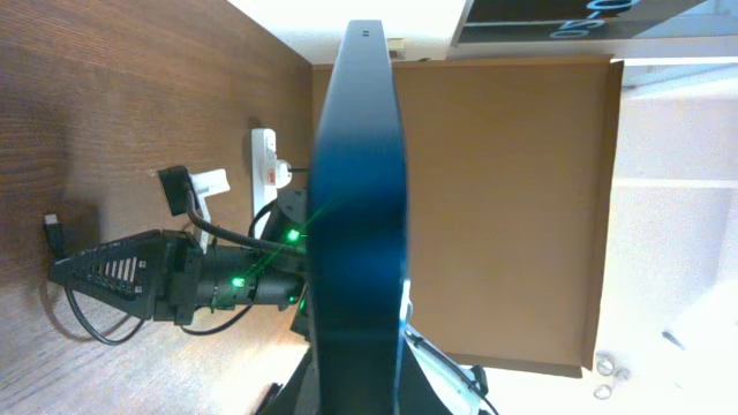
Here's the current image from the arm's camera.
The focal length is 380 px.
Is the spot at (270, 171) set back farther from the camera than the spot at (185, 17)? Return a boolean.
Answer: True
Is the spot at (700, 265) nearer to the camera than the spot at (332, 57), or the other way round? Reply in plain English.
Answer: The spot at (332, 57), it seems.
Could you check which is nearer to the camera, the spot at (178, 135) or the spot at (403, 77)? Reply in plain English.
Answer: The spot at (178, 135) is closer to the camera.
What's the as-the-crow-flies distance from the spot at (185, 17) to the spot at (332, 57), in mm? Reply in plain English.
Answer: About 518 millimetres.
Depth of the spot at (690, 278) from the viewer, in mm? Reply in plain English.
Answer: Around 2404 millimetres.
In three-dimensional space, how far apart are the spot at (403, 77) and the spot at (178, 135), in mm? Reply in plain English.
Answer: About 680 millimetres apart.
How long would a straight line from the spot at (690, 278) to the spot at (270, 171) be, in mm? Reply in plain English.
Answer: About 2897 millimetres apart.
